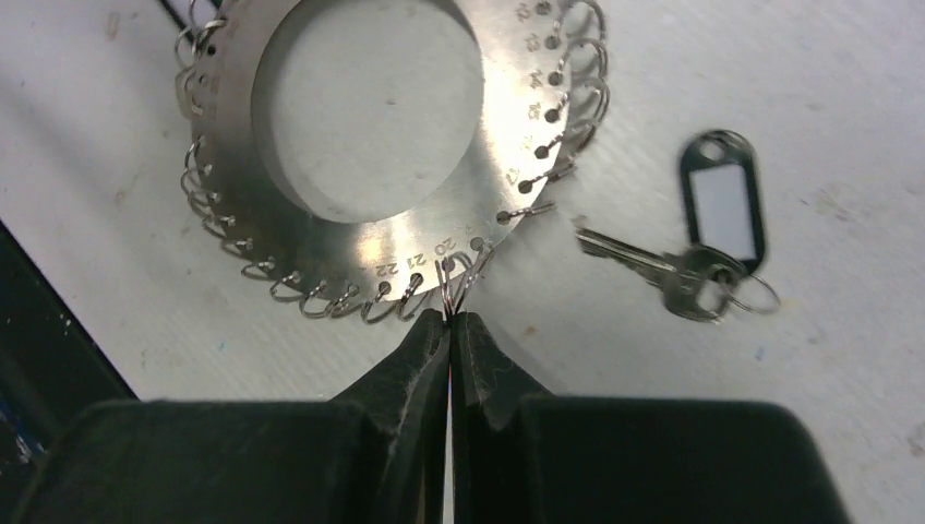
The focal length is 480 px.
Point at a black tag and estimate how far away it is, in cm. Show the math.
Position in the image: (721, 190)
Edge pixels: (714, 130), (728, 253)
Span in the image = sqrt((728 - 714)^2 + (253 - 130)^2) = 124 px
Real span ≈ 3.9 cm
Distance = focal length * real span / span in the image = 480 * 3.9 / 124 = 15.1 cm
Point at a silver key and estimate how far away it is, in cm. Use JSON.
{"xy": [679, 273], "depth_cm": 15.4}
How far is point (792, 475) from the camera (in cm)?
3.1
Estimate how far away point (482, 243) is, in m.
0.16
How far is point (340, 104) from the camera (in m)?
0.18
